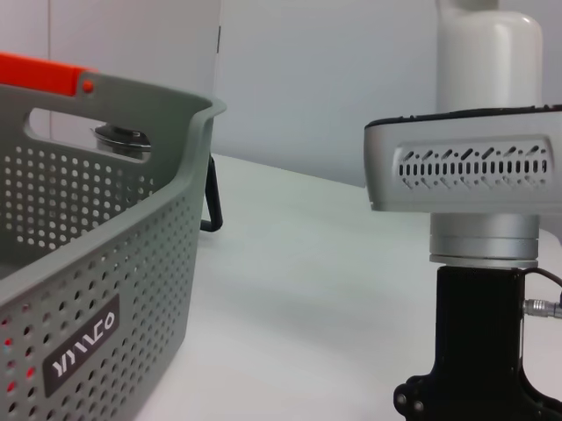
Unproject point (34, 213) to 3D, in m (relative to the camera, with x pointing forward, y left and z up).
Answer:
(0.453, 0.202, 0.000)

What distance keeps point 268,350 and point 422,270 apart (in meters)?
0.25

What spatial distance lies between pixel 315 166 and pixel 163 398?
0.61 m

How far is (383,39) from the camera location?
2.743 feet

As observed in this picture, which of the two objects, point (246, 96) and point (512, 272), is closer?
point (512, 272)

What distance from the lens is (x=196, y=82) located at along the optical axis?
33.80 inches

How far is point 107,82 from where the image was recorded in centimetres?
40.7

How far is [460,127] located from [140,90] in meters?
0.24

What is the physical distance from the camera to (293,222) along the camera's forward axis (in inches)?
26.77

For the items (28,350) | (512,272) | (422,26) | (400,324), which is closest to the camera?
(28,350)

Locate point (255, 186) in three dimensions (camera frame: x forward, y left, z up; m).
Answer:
(0.788, 0.028, 0.041)

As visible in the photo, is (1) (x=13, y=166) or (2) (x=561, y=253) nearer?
(1) (x=13, y=166)

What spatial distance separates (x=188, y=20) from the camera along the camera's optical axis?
0.79 meters

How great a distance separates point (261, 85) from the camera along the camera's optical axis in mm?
898

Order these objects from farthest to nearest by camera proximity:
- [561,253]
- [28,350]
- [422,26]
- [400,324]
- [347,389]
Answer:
1. [422,26]
2. [561,253]
3. [400,324]
4. [347,389]
5. [28,350]

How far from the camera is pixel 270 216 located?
27.06 inches

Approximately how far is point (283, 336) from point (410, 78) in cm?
54.6

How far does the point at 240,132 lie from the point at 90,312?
2.321ft

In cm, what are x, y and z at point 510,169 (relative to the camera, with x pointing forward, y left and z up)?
(26.2, -11.4, 2.2)

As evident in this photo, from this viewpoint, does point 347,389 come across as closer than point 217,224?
Yes

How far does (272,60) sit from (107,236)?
702 millimetres

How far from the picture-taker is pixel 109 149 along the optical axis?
1.721ft

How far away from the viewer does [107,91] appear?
1.341ft
